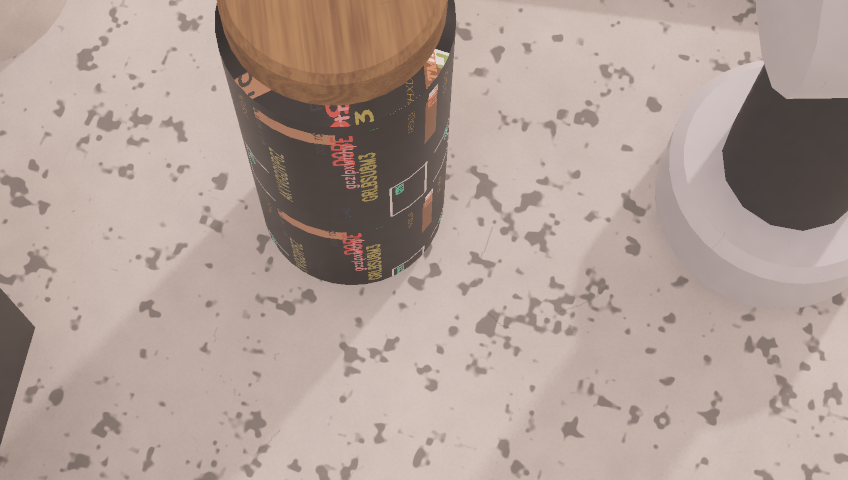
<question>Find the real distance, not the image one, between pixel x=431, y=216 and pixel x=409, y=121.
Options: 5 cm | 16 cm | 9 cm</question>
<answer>9 cm</answer>
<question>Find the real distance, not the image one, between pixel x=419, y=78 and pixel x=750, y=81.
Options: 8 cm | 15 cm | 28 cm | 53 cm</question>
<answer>15 cm</answer>
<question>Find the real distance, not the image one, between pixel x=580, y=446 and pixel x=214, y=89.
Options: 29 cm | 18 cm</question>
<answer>18 cm</answer>
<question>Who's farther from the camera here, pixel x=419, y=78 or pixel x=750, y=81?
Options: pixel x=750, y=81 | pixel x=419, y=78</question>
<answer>pixel x=750, y=81</answer>
